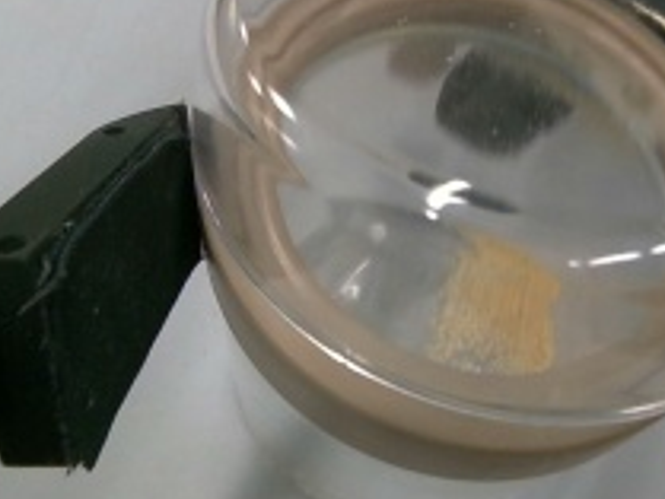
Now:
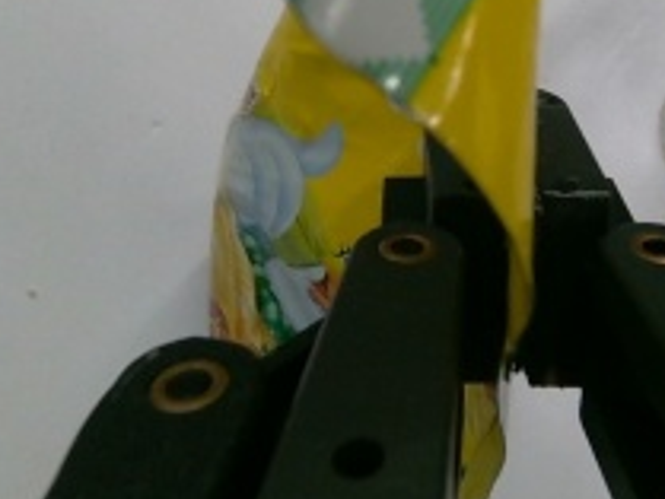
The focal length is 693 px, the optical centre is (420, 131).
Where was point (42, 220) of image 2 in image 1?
out of view
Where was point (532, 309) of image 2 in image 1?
moved
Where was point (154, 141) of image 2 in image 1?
out of view
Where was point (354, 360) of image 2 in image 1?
on the gripper
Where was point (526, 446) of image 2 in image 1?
out of view
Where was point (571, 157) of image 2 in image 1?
on the gripper
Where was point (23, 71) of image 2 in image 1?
out of view
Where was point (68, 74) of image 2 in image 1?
out of view
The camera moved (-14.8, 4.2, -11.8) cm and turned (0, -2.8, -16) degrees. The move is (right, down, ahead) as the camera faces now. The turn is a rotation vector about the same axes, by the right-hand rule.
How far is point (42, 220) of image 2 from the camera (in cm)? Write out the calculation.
Same point in image 1: out of view, so can't triangulate
Depth ≈ 20.1 cm
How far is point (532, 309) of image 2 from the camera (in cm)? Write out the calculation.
Same point in image 1: it moved, so can't triangulate
Depth ≈ 8.3 cm
